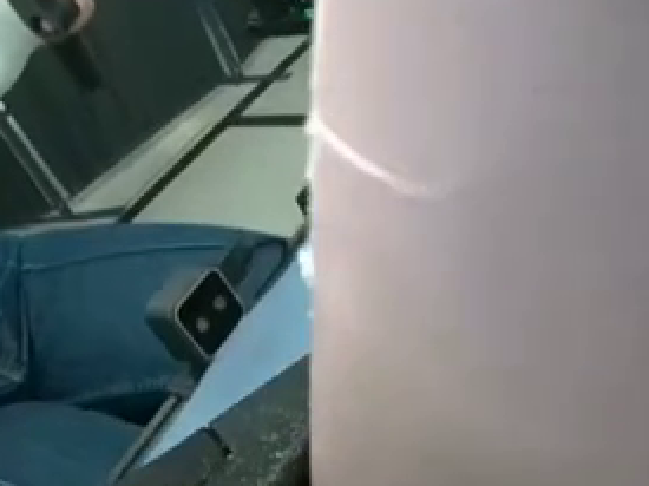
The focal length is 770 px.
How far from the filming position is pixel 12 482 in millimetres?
564

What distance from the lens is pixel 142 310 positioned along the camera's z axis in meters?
0.701

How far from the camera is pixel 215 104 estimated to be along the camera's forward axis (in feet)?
9.319

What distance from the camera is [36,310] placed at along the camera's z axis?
27.54 inches

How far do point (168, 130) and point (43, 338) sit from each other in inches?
84.74

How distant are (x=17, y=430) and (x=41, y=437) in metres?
0.022

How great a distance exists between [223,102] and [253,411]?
2.837 m

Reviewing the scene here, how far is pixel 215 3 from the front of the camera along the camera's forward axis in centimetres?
282.2

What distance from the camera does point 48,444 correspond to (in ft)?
1.981

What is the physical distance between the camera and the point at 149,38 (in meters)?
2.655

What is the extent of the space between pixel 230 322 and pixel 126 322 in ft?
0.830

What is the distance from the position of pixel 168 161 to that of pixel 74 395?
76.99 inches

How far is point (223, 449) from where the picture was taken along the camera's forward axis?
7.5cm

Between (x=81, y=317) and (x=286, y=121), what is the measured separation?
6.224ft

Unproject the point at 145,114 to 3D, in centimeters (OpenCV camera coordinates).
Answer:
(-59.8, -44.3, 270.0)

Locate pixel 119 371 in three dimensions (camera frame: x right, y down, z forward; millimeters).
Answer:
(-175, 111, 694)

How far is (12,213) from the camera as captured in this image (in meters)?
2.461

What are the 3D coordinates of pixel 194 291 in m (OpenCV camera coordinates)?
(-0.073, 0.028, 0.456)
